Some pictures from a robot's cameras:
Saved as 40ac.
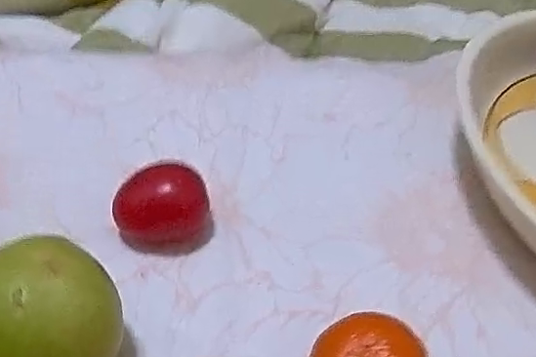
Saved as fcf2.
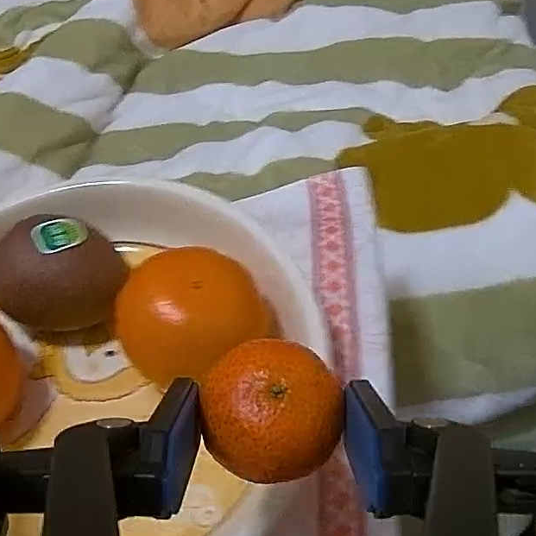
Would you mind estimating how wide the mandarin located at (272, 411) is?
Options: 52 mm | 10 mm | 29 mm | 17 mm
29 mm
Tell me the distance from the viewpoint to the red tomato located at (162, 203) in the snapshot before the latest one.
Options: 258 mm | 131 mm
258 mm
